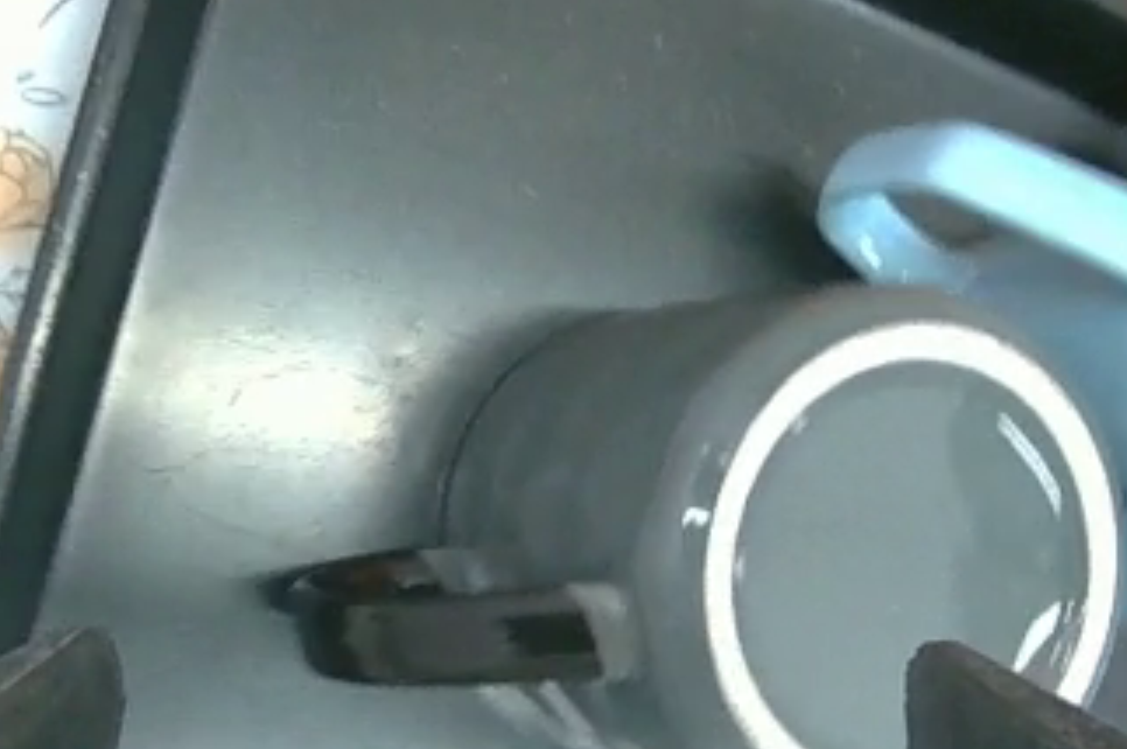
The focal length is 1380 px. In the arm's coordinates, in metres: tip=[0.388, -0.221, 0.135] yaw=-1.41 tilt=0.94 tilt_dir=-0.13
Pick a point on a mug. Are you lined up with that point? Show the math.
Mug: pixel (715, 509)
Spot straight below the gripper: (357, 627)
Error right in the picture ~ 0.037 m
Error up in the picture ~ 0.018 m
Picture right, in the arm's axes = (cos(yaw), sin(yaw)) = (cos(-1.41), sin(-1.41)) = (0.160, -0.987)
Picture up, in the arm's axes = (-sin(yaw), cos(yaw)) = (0.987, 0.160)
Move = error right * picture right + error up * picture up = 0.037 * (0.160, -0.987) + 0.018 * (0.987, 0.160) = (0.024, -0.034) m
Target = tip + move = (0.388, -0.221) + (0.024, -0.034) = (0.412, -0.255) m
Length of the move = sqrt(0.024**2 + (-0.034)**2) = 0.042 m
Lined up (within 0.02 m)? 0.042 >= 0.02, so no
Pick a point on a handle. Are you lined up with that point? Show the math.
Handle: pixel (1020, 187)
Spot straight below the gripper: (357, 627)
Error right in the picture ~ 0.106 m
Error up in the picture ~ 0.072 m
Picture right, in the arm's axes = (cos(yaw), sin(yaw)) = (cos(-1.41), sin(-1.41)) = (0.160, -0.987)
Picture up, in the arm's axes = (-sin(yaw), cos(yaw)) = (0.987, 0.160)
Move = error right * picture right + error up * picture up = 0.106 * (0.160, -0.987) + 0.072 * (0.987, 0.160) = (0.088, -0.093) m
Target = tip + move = (0.388, -0.221) + (0.088, -0.093) = (0.476, -0.314) m
Length of the move = sqrt(0.088**2 + (-0.093)**2) = 0.128 m
Lined up (within 0.02 m)? 0.128 >= 0.02, so no
